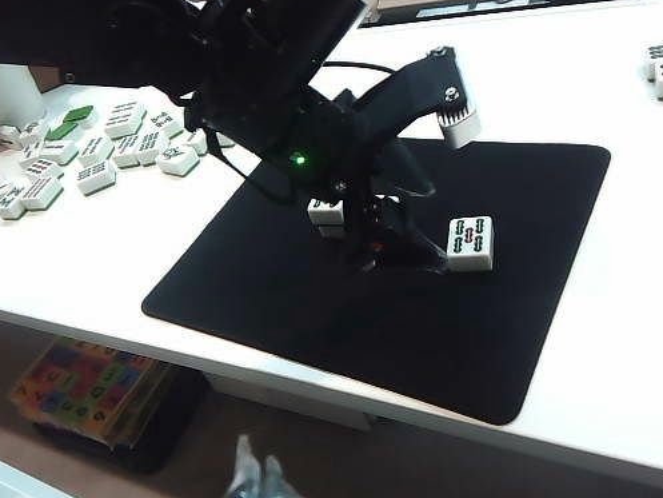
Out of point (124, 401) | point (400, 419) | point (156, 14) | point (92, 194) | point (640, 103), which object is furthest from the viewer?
point (124, 401)

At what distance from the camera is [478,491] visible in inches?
44.78

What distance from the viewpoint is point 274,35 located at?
0.334 m

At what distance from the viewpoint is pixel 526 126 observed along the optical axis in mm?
603

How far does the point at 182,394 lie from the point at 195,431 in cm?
9.2

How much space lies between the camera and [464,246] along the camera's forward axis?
481 mm

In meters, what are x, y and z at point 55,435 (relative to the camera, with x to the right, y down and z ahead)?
(-0.674, 0.456, 1.479)

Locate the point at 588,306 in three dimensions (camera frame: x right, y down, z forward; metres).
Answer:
(0.182, 0.040, 0.435)

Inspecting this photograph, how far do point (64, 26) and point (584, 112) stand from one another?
1.552ft

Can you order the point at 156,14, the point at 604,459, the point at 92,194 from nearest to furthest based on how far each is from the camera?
the point at 156,14 < the point at 604,459 < the point at 92,194

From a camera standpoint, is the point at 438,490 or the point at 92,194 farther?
the point at 438,490

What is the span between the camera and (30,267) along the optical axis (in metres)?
0.693

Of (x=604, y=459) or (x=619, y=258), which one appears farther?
(x=619, y=258)

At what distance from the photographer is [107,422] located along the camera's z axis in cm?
124.7

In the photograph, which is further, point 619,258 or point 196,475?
point 196,475

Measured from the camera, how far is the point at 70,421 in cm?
128.4

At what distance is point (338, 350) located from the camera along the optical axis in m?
0.474

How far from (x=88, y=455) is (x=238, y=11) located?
4.626 feet

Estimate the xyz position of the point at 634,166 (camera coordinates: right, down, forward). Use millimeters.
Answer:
(255, -70, 519)

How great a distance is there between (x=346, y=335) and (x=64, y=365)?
1.140 metres

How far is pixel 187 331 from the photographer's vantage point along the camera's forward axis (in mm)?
543

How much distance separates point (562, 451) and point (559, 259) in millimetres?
151

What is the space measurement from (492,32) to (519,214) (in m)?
0.338
